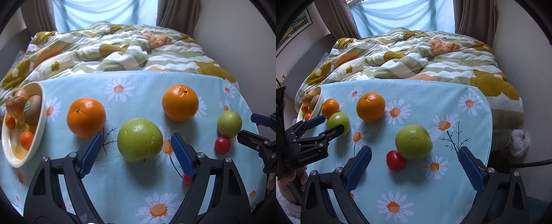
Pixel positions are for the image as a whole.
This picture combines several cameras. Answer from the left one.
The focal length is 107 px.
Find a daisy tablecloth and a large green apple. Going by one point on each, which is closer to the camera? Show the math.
Daisy tablecloth: pixel (143, 82), depth ≈ 20.6 cm
Large green apple: pixel (139, 140), depth ≈ 10.1 cm
Depths: 10.1 < 20.6
Answer: large green apple
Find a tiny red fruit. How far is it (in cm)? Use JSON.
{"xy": [187, 180], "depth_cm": 10.1}
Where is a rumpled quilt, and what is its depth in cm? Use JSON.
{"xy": [120, 51], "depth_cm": 46.9}
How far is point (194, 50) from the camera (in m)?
0.609
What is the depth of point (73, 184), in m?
0.041
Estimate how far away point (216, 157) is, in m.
0.130
